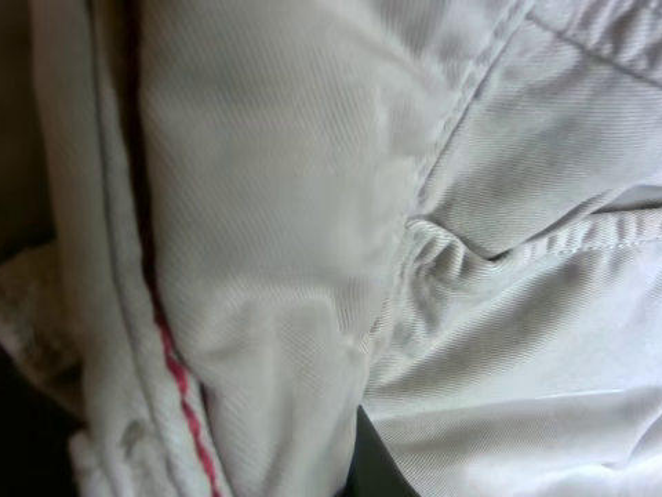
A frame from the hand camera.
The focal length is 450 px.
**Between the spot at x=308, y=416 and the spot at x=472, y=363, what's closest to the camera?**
spot at x=308, y=416

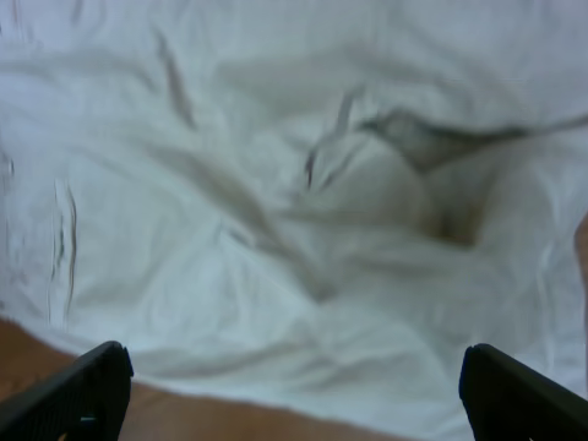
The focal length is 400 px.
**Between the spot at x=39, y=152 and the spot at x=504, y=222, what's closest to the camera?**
spot at x=504, y=222

